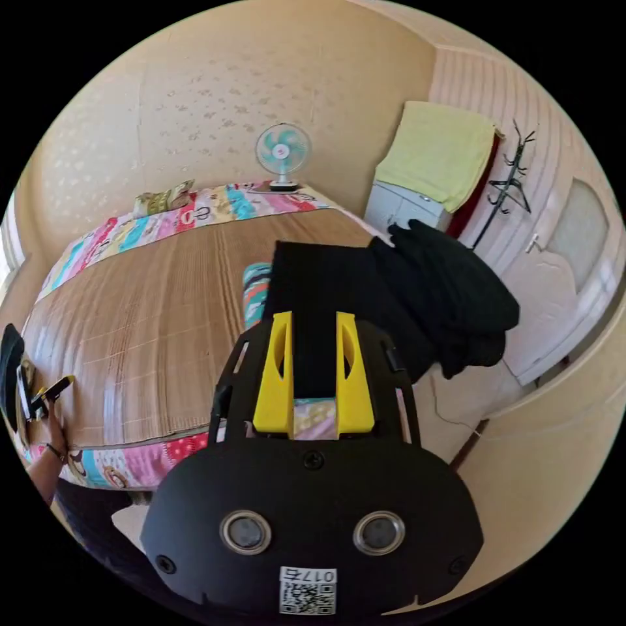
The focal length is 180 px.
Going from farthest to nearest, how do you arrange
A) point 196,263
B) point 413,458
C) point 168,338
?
1. point 196,263
2. point 168,338
3. point 413,458

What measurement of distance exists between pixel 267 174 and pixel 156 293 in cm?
138.3

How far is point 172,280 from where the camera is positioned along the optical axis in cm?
59.3

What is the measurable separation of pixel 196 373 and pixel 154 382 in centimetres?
13.8

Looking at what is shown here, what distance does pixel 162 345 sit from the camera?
442mm

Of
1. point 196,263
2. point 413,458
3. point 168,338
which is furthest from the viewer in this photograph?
point 196,263

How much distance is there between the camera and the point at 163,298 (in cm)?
54.2

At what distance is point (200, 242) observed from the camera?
75.2 cm

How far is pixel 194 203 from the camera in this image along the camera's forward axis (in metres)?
1.005

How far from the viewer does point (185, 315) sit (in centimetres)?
51.8

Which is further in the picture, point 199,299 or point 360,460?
point 199,299

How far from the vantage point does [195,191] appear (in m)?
1.110

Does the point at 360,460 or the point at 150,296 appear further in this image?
the point at 150,296

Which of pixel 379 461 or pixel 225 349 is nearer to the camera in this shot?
pixel 379 461

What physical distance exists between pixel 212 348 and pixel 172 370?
13.5cm

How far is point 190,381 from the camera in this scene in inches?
15.98

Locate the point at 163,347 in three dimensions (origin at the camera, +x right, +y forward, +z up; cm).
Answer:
(-45.1, 44.1, -8.5)

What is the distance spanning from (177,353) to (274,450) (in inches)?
21.81

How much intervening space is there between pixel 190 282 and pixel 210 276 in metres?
0.083

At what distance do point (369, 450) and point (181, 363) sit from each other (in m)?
0.551

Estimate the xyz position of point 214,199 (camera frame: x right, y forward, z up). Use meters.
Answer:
(-0.723, 1.060, 0.876)

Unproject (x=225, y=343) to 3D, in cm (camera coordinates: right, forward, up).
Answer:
(-25.3, 49.1, -7.0)

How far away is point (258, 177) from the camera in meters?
1.264
